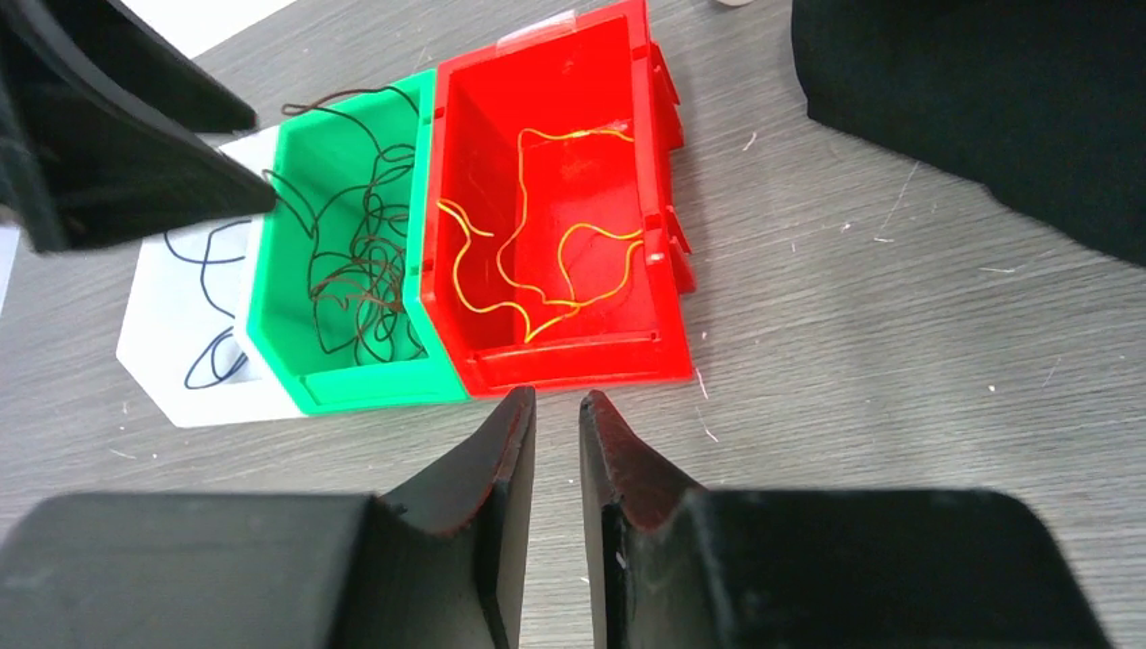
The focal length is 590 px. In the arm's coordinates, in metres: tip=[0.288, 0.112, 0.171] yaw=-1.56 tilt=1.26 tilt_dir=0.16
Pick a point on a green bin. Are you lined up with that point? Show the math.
Green bin: pixel (352, 350)
Spot straight below the gripper: (698, 469)
Error right in the image ≈ -0.223 m
Error up in the image ≈ 0.088 m
Image right, in the arm's axes = (cos(yaw), sin(yaw)) = (cos(-1.56), sin(-1.56)) = (0.011, -1.000)
Image up, in the arm's axes = (-sin(yaw), cos(yaw)) = (1.000, 0.011)
Move = error right × image right + error up × image up = -0.223 × (0.011, -1.000) + 0.088 × (1.000, 0.011) = (0.086, 0.224) m
Target = tip + move = (0.288, 0.112) + (0.086, 0.224) = (0.374, 0.336) m
Length of the move = √(0.086² + 0.224²) = 0.240 m
Lined up (within 0.02 m)? 0.240 ≥ 0.02, so no
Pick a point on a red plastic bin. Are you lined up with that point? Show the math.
Red plastic bin: pixel (575, 80)
Spot straight below the gripper: (698, 469)
Error right in the image ≈ -0.039 m
Error up in the image ≈ 0.208 m
Image right, in the arm's axes = (cos(yaw), sin(yaw)) = (cos(-1.56), sin(-1.56)) = (0.011, -1.000)
Image up, in the arm's axes = (-sin(yaw), cos(yaw)) = (1.000, 0.011)
Move = error right × image right + error up × image up = -0.039 × (0.011, -1.000) + 0.208 × (1.000, 0.011) = (0.208, 0.041) m
Target = tip + move = (0.288, 0.112) + (0.208, 0.041) = (0.496, 0.153) m
Length of the move = √(0.208² + 0.041²) = 0.212 m
Lined up (within 0.02 m)? 0.212 ≥ 0.02, so no
